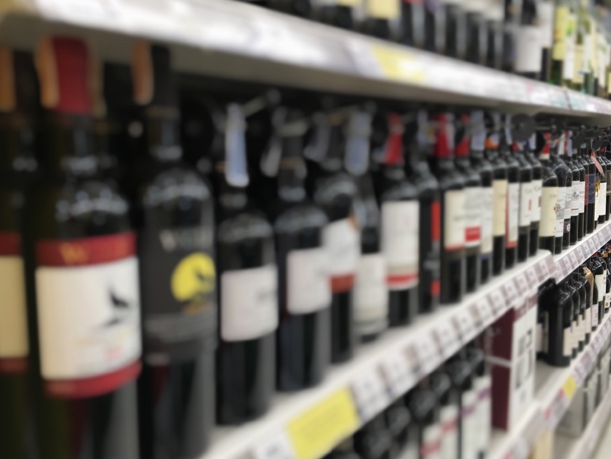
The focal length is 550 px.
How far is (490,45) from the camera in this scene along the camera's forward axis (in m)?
1.37

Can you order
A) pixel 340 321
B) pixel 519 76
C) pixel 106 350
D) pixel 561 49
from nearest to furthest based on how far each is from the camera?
1. pixel 106 350
2. pixel 340 321
3. pixel 519 76
4. pixel 561 49

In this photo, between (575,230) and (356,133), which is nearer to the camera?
(356,133)

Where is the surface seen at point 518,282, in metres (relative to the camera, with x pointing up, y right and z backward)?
(-0.14, 0.55, -1.41)

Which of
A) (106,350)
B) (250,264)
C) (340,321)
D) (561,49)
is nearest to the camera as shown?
(106,350)

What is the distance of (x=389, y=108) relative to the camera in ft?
4.05

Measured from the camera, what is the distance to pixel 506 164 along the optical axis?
141cm

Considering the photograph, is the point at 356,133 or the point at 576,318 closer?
the point at 356,133

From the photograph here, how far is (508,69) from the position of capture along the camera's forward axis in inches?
58.2

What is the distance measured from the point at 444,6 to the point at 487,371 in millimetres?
878

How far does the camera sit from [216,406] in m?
0.70

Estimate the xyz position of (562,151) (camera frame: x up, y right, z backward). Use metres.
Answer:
(0.29, 0.95, -2.00)

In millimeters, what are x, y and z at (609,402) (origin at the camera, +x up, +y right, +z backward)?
(-849, 1493, -2650)

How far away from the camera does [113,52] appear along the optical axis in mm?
743

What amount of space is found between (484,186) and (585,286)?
1272 millimetres

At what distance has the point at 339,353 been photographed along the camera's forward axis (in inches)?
34.1

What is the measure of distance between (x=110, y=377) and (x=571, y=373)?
70.9 inches

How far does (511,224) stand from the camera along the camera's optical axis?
145 cm

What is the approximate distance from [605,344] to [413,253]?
2182 mm

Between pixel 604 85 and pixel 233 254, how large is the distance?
2.29m

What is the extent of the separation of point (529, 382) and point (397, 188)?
0.92m

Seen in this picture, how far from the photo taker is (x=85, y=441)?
0.54 metres

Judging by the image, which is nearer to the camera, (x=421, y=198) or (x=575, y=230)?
(x=421, y=198)
